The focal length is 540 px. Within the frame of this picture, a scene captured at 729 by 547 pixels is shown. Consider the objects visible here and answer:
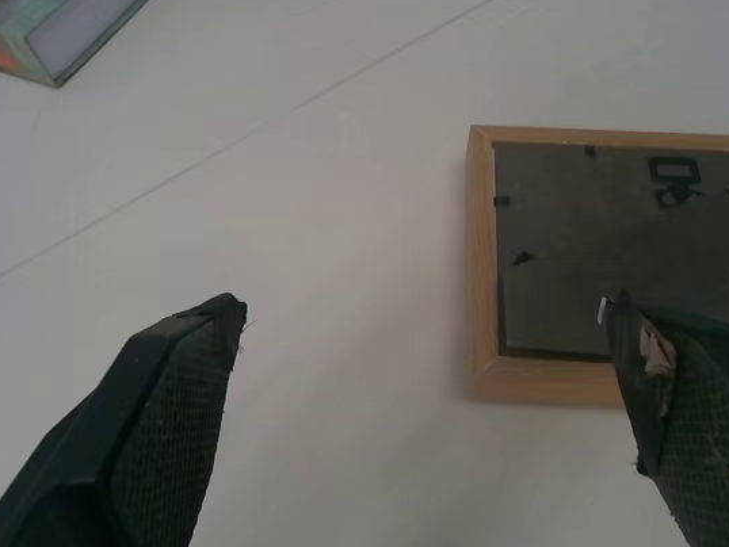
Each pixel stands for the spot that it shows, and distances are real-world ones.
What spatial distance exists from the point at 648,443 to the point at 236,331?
74 millimetres

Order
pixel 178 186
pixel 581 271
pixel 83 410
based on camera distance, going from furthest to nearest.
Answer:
pixel 178 186 > pixel 581 271 > pixel 83 410

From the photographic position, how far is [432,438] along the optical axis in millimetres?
172

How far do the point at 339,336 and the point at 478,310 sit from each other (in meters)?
0.05

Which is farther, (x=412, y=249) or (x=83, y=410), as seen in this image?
(x=412, y=249)

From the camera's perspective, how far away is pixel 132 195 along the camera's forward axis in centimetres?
24.7

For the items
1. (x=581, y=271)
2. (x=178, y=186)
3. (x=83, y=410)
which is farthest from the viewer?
(x=178, y=186)

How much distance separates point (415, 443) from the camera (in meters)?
0.17

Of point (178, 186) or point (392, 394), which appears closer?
point (392, 394)

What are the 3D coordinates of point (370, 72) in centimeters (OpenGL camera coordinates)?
(0.3, 10.5, -27.6)

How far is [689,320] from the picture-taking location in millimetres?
79

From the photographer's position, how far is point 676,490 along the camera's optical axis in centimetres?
7.6

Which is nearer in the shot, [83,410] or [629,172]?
[83,410]

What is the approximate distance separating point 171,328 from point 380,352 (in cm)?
12.0

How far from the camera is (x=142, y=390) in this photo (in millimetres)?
65

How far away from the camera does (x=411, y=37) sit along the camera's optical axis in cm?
28.7

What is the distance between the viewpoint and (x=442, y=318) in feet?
0.65

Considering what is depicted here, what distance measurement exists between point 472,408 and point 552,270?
0.05 meters

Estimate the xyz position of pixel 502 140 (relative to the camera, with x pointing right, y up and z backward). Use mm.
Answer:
(54, 52, -206)

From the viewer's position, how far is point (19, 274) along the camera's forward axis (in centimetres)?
22.8

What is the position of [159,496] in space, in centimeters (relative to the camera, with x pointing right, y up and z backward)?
(-2.6, -2.8, -6.7)

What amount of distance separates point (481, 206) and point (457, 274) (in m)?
0.03
